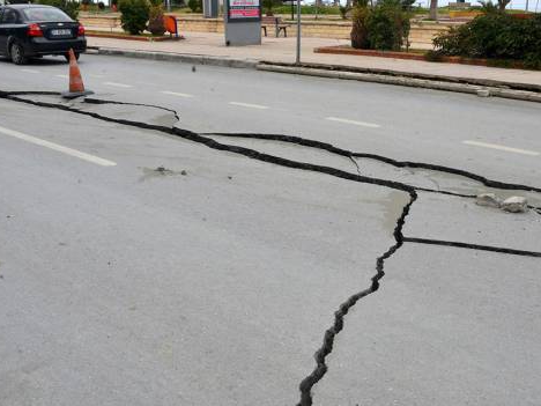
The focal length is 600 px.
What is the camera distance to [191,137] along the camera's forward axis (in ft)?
26.0

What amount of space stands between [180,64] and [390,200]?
44.2 feet

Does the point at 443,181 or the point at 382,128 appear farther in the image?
the point at 382,128

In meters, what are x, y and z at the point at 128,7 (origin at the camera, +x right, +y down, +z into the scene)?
(-5.89, -8.17, 25.84)

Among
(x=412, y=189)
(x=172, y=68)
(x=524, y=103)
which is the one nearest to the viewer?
(x=412, y=189)

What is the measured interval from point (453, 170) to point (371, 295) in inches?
121

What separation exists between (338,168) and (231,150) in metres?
1.45

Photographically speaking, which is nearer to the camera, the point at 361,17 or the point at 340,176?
the point at 340,176

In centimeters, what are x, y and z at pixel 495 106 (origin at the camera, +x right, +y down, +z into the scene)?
(397, -170, 1042)

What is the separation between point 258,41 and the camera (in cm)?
2264

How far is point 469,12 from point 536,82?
1278 inches

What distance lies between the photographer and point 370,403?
8.68 ft

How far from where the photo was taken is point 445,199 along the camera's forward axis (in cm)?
539

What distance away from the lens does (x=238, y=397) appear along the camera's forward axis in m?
2.74

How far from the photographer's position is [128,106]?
1013 cm

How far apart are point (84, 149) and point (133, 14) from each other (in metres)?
20.4

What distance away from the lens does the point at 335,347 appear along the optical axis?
3.09 m

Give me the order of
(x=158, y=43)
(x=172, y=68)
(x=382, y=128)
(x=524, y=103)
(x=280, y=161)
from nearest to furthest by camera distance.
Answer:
1. (x=280, y=161)
2. (x=382, y=128)
3. (x=524, y=103)
4. (x=172, y=68)
5. (x=158, y=43)

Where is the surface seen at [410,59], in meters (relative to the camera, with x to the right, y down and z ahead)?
(3.93, -4.01, 16.66)

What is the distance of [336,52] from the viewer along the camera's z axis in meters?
18.5

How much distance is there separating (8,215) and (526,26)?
42.9ft

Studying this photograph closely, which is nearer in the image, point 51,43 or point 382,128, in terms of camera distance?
point 382,128

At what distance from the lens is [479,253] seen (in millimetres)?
4191
